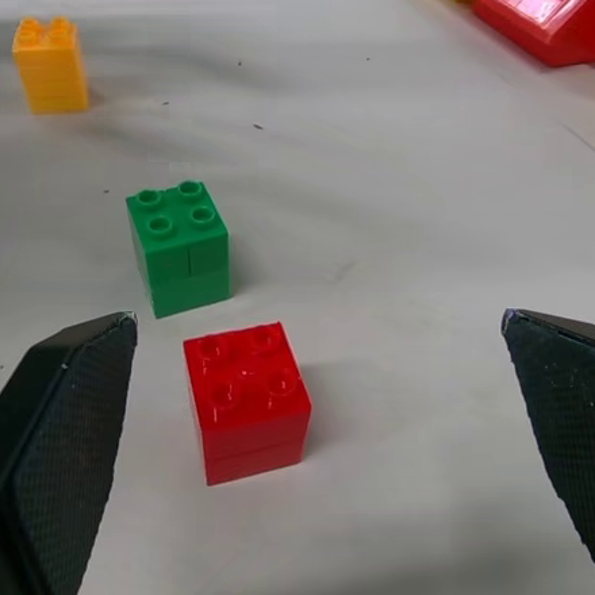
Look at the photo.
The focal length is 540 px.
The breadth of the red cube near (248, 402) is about 3.1 centimeters.
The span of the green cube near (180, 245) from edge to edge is 3.2 centimeters.
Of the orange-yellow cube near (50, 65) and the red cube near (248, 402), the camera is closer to the red cube.
